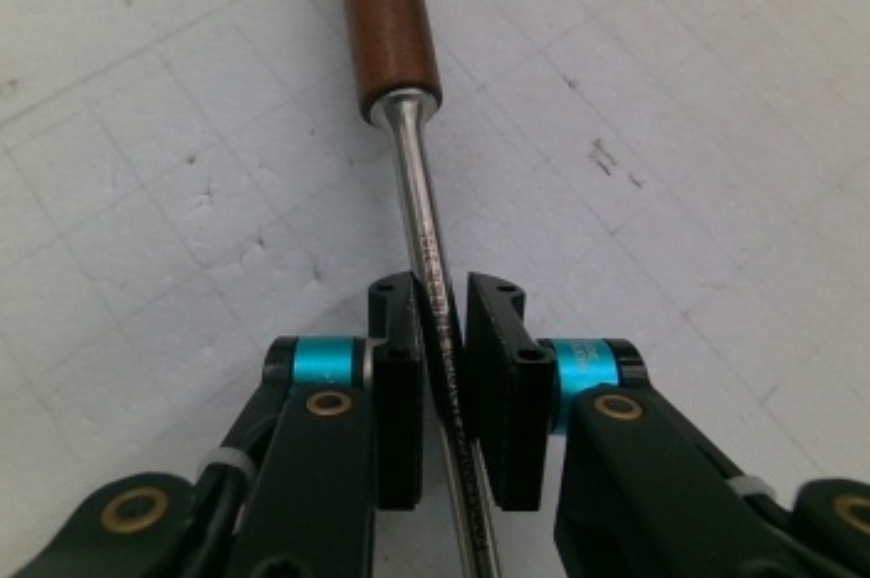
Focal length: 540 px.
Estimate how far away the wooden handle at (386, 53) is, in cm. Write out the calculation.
Physical span ≈ 1.4 cm
Edge pixels: (354, 59), (432, 46)
Apparent span = √((432 - 354)² + (59 - 46)²) = 79 px
Depth = focal length × physical span / apparent span = 540 × 1.4 / 79 = 9.6 cm
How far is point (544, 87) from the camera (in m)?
0.133
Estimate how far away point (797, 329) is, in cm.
12.2
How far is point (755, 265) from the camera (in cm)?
12.5
